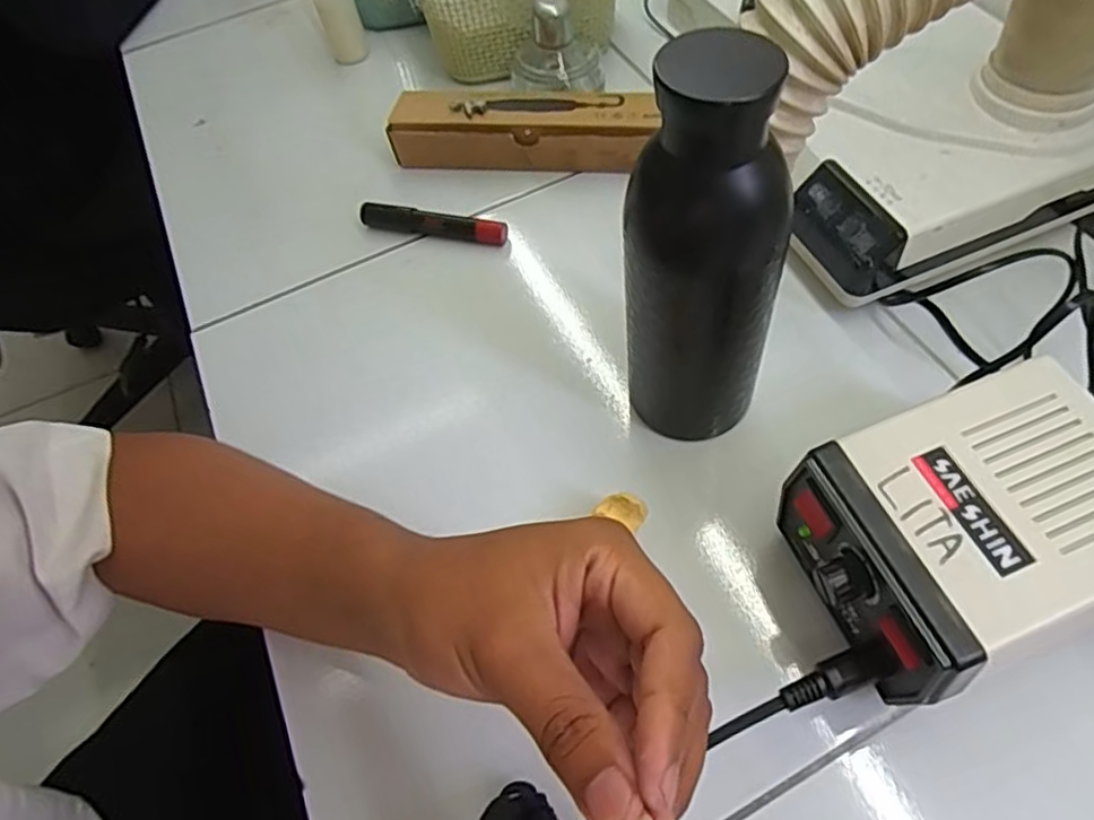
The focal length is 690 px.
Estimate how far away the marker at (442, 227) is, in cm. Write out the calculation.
Edges: (359, 215), (507, 235)
Actual span parallel to the image plane ≈ 10.9 cm
Apparent span = √((507 − 359)² + (235 − 215)²) = 149 px
Distance = focal length × actual span / apparent span = 690 × 10.9 / 149 = 50.5 cm
